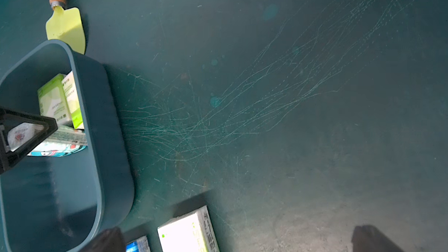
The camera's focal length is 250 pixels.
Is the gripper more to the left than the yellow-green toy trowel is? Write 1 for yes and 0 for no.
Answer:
0
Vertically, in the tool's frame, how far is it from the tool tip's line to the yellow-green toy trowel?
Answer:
1.7 cm up
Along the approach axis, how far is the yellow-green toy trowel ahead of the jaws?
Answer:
~34.4 cm
